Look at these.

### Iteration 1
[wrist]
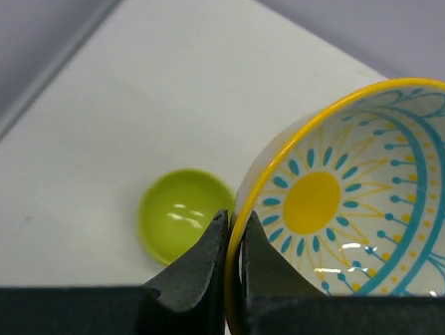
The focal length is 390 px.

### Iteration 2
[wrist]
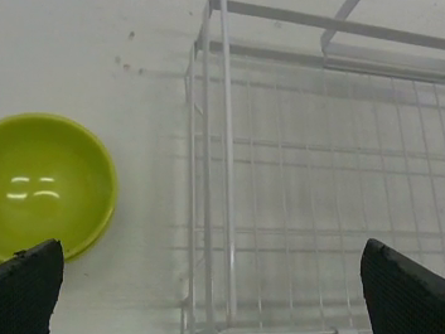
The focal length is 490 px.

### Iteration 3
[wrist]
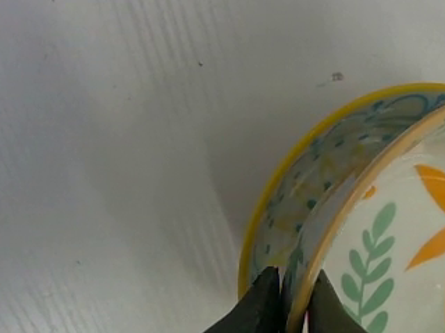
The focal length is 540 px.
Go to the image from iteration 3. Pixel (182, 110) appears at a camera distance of 197 millimeters.
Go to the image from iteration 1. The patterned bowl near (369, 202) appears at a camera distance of 175 millimeters.

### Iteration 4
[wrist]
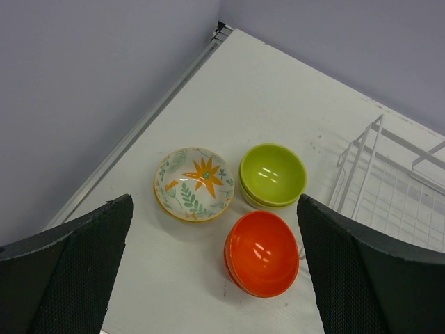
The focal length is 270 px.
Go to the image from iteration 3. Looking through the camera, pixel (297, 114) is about 207 millimeters away.
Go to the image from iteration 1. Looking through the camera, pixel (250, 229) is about 110 millimeters away.
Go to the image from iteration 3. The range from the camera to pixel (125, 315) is 203 millimeters.
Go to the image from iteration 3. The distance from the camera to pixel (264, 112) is 204 millimeters.
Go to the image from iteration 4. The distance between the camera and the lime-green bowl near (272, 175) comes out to 478 millimeters.
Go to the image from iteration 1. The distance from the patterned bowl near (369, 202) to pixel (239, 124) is 410 millimeters.
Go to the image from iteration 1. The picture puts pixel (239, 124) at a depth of 575 millimeters.
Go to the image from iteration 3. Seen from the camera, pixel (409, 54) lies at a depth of 214 millimeters.
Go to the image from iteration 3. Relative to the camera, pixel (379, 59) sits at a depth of 211 millimeters.
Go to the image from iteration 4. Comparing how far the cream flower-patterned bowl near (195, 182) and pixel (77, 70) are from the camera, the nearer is pixel (77, 70).
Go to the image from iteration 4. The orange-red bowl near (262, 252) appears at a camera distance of 408 millimeters.
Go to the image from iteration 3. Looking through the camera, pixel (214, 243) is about 207 millimeters away.
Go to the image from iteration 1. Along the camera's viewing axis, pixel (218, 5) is 659 millimeters out.
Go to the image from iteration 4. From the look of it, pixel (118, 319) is 361 millimeters from the camera.
